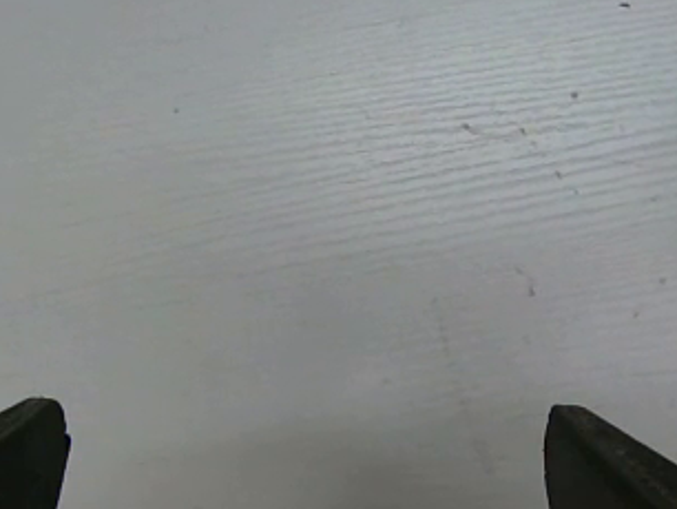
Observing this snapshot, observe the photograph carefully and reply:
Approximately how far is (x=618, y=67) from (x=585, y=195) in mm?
44

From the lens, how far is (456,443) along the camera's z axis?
0.301m

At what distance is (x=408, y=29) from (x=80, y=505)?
0.690ft

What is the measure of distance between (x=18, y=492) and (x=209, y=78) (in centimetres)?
21.2

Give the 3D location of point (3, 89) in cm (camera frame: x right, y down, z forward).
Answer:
(-12.5, -6.1, 32.7)

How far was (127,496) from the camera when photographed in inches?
12.47

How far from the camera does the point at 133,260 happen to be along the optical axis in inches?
12.53

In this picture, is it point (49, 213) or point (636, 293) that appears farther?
point (49, 213)

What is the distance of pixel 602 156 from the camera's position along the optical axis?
0.972 ft

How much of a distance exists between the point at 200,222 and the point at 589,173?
0.137 metres

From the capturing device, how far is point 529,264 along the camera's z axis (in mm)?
299

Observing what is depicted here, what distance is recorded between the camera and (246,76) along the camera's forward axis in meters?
0.314

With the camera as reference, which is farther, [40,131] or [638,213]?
[40,131]

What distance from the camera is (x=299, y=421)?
0.308 m

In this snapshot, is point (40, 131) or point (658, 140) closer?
point (658, 140)

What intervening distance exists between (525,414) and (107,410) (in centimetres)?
15.2

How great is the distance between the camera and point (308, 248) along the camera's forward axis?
0.309m

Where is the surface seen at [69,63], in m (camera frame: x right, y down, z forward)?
(-0.099, -0.070, 0.323)

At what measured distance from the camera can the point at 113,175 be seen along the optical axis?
1.050 ft

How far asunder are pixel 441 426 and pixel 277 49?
0.144 meters

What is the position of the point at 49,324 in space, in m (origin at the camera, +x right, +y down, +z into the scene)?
(-0.108, 0.026, 0.322)
